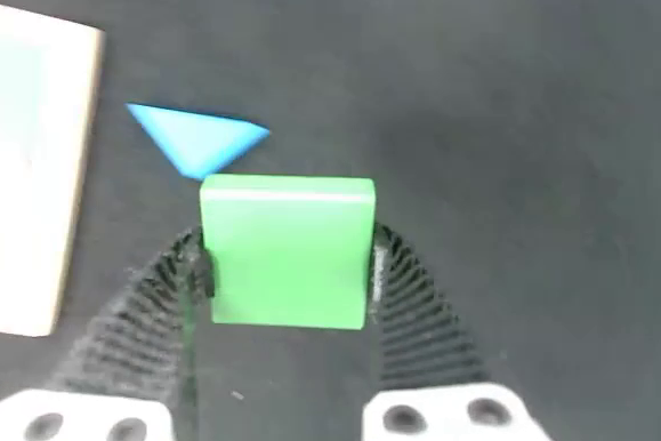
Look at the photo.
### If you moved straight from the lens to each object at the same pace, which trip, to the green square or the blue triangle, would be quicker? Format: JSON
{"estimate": "the green square"}

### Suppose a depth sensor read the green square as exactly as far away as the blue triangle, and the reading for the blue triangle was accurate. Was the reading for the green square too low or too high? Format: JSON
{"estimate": "too high"}

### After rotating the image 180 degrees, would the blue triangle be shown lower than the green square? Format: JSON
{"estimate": "yes"}

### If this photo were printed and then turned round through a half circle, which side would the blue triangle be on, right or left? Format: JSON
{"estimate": "right"}

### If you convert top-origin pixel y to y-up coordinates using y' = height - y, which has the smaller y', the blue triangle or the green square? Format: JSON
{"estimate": "the green square"}

